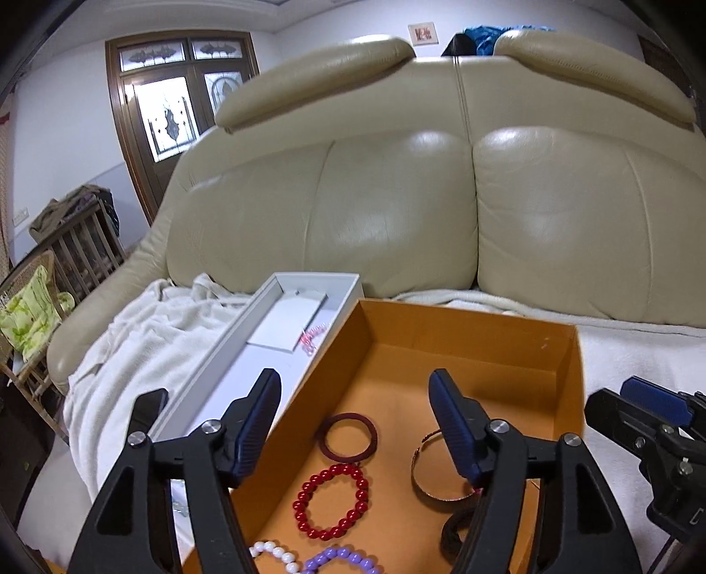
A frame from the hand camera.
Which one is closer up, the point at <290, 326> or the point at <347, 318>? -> the point at <347, 318>
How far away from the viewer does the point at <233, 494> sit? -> 13.7 cm
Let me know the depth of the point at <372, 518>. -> 15.2 cm
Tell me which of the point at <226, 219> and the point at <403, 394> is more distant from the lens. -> the point at <226, 219>
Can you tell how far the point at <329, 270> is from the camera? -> 38.3 cm
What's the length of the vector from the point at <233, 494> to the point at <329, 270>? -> 30.6 cm
